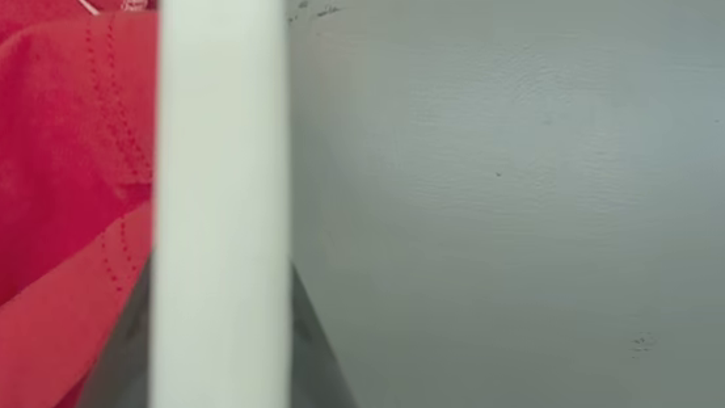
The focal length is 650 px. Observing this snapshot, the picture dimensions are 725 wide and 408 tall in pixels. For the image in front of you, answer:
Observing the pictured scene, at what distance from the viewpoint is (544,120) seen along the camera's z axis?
1.204ft

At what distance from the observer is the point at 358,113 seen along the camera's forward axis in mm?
378

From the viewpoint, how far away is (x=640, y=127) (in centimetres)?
36.2

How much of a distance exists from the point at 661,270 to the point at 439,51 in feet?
0.527

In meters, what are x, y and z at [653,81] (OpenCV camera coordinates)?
(0.144, -0.062, 0.361)

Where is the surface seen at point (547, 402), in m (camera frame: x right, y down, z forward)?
(0.097, 0.107, 0.367)

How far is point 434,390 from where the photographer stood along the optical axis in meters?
0.375

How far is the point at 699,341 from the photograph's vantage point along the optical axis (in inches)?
14.05

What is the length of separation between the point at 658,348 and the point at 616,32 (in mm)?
163

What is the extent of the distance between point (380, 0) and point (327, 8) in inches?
1.19

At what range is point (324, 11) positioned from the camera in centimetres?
37.8

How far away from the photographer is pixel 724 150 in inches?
14.08

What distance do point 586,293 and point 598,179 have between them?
6.0 centimetres

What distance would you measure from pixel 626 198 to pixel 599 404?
0.109 m

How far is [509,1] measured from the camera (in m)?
0.368

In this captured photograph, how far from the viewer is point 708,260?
1.171 ft

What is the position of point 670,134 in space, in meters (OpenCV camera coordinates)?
(0.153, -0.035, 0.361)
